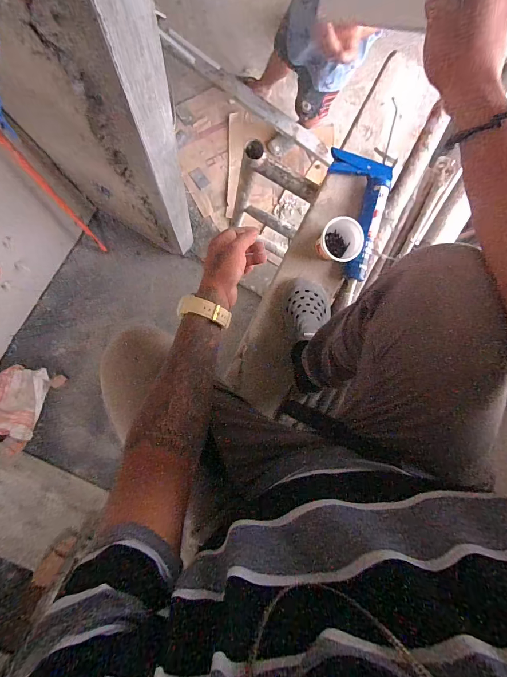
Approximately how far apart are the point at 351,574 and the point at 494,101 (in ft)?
1.344

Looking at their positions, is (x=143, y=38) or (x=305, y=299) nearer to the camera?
(x=143, y=38)

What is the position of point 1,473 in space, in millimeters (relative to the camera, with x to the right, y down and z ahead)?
(-1456, 778, 1894)

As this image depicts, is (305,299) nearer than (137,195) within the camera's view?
Yes

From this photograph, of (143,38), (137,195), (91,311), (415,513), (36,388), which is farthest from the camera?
(91,311)

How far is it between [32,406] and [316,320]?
1806mm

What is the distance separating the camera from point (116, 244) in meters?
1.941

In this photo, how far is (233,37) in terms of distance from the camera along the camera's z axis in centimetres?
197.3

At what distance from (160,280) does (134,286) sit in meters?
0.169

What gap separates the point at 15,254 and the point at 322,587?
5.819 ft

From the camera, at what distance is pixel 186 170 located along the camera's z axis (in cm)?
193.2

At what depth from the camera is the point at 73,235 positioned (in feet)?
5.660

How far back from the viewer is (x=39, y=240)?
1566mm

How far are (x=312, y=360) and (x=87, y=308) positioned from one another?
1.789 metres

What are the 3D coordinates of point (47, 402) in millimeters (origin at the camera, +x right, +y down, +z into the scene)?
(-1203, 375, 1911)

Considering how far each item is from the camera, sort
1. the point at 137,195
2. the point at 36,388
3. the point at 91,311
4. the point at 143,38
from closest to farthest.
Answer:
the point at 143,38
the point at 137,195
the point at 36,388
the point at 91,311

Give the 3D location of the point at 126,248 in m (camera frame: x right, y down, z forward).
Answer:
(-0.768, -0.542, 1.985)

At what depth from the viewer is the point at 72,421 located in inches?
81.44

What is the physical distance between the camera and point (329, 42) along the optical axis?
0.566 m

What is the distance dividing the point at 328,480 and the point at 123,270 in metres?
1.943

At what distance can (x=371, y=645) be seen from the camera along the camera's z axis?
0.183 m

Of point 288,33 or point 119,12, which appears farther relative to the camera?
point 288,33

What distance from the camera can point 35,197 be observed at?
53.85 inches
